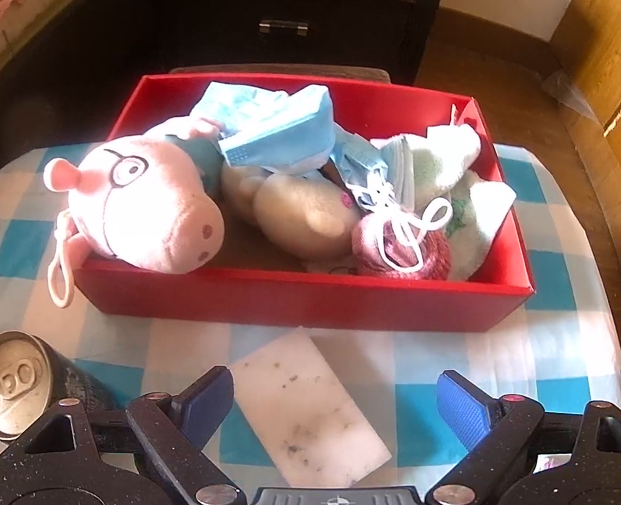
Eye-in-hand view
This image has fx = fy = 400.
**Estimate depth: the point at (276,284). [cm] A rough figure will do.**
21 centimeters

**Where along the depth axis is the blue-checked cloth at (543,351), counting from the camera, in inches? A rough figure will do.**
10 inches

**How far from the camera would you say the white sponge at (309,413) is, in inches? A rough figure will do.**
9 inches

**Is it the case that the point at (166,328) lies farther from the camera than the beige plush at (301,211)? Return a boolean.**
True

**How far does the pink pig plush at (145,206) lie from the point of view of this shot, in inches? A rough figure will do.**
7 inches

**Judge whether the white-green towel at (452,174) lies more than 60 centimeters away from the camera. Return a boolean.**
False

